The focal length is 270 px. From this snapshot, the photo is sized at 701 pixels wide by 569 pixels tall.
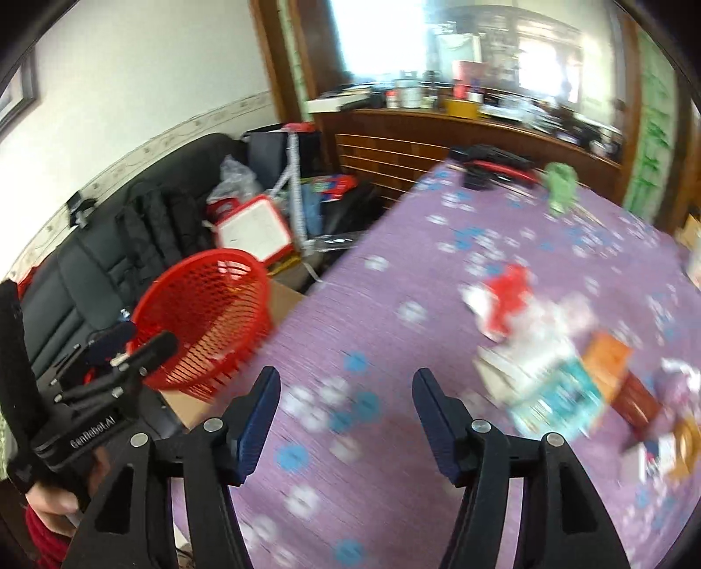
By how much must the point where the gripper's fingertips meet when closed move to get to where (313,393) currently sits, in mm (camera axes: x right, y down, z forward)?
(-29, 45, 100)

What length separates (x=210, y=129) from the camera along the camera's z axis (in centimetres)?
105.8

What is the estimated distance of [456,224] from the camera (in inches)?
14.58

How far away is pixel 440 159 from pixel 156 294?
0.868 m

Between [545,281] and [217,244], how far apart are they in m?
0.901

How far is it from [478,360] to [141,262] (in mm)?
949

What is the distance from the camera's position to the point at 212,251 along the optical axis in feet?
1.115

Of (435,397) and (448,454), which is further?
(435,397)

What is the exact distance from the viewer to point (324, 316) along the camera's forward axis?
0.287 meters

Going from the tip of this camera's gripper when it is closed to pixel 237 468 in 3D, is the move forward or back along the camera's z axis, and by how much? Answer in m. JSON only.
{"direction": "back", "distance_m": 0.068}

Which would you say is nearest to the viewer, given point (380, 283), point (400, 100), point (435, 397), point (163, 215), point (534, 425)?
point (435, 397)

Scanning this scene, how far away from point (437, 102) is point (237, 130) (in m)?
1.056

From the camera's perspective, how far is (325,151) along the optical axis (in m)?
1.125

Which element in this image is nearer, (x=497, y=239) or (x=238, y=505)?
(x=238, y=505)

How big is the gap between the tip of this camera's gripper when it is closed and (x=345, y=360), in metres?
0.121

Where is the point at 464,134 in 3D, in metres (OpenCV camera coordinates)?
(0.362, -0.510, 0.642)

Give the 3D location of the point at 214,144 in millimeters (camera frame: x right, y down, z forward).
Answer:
(-596, -715, 959)

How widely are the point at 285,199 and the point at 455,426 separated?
0.980 metres

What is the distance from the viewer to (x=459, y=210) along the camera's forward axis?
39.5 cm

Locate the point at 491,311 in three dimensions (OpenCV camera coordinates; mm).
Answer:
(142, 9, 235)

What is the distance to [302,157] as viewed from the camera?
1.033 m

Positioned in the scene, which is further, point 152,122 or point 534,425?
point 152,122

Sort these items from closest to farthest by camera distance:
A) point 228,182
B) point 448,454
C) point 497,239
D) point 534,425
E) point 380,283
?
1. point 448,454
2. point 534,425
3. point 380,283
4. point 497,239
5. point 228,182

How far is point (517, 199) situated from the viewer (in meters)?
0.410

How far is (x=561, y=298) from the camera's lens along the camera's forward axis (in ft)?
0.826

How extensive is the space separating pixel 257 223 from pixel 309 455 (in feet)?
2.553

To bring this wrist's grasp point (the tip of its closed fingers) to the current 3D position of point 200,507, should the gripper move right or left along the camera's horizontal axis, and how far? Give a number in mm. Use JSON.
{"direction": "left", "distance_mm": 34}
